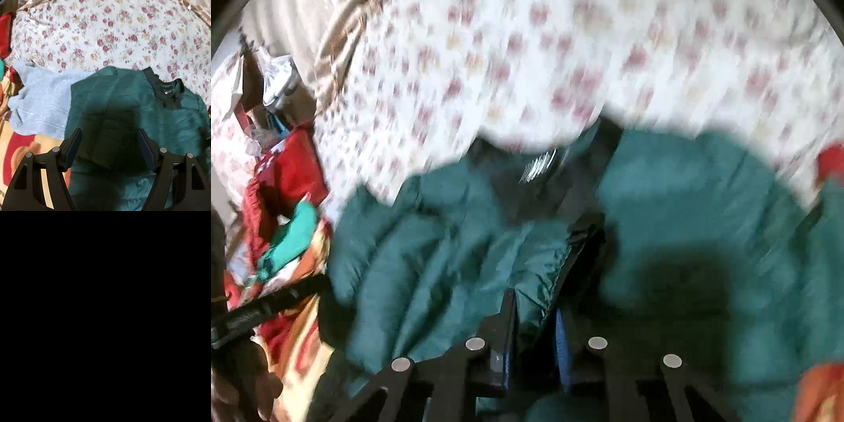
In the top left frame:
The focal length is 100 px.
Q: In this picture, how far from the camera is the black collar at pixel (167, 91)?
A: Approximately 25.7 centimeters
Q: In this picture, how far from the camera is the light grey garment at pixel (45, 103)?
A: Approximately 21.1 centimeters
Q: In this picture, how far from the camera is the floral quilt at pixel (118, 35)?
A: Approximately 26.6 centimeters
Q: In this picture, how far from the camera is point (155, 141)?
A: Approximately 8.4 centimeters
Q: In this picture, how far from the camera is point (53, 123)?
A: Approximately 18.9 centimeters
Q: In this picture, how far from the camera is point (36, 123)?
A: Approximately 16.9 centimeters
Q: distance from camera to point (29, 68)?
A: Approximately 24.1 centimeters
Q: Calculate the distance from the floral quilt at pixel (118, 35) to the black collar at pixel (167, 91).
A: Approximately 23.3 centimeters
